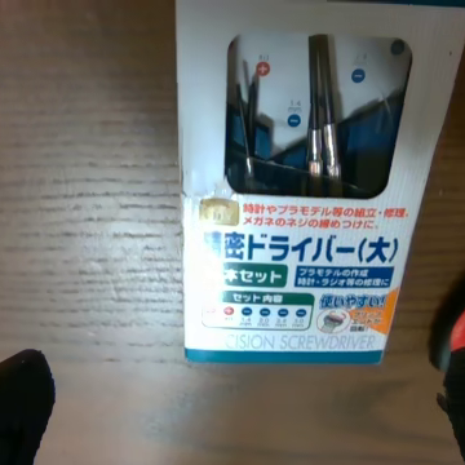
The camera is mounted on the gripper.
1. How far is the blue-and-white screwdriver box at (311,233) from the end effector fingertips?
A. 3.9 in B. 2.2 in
B.
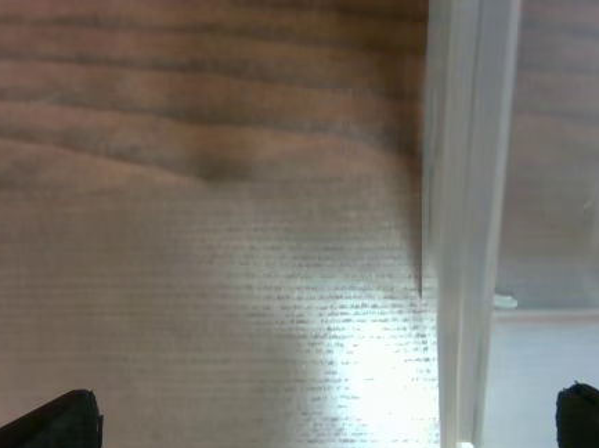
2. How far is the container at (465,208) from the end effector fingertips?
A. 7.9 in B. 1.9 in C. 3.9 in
C.
